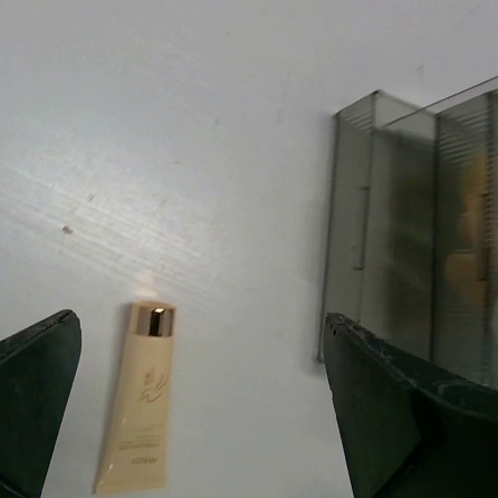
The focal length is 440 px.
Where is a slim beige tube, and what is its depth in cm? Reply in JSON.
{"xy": [133, 463], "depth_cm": 32.2}
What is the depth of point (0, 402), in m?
0.10
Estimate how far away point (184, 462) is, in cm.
35.0
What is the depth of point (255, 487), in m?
0.38
